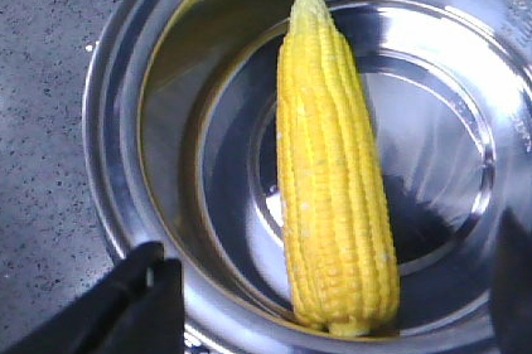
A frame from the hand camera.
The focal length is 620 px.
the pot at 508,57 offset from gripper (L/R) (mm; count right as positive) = 93
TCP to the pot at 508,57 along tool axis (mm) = 215
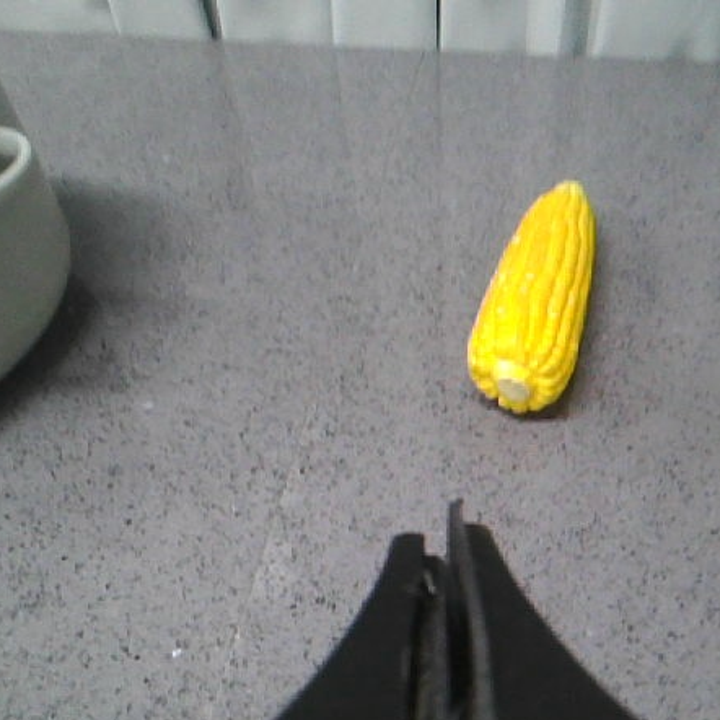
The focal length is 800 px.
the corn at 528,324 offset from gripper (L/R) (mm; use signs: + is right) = 42
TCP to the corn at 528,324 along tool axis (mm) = 259
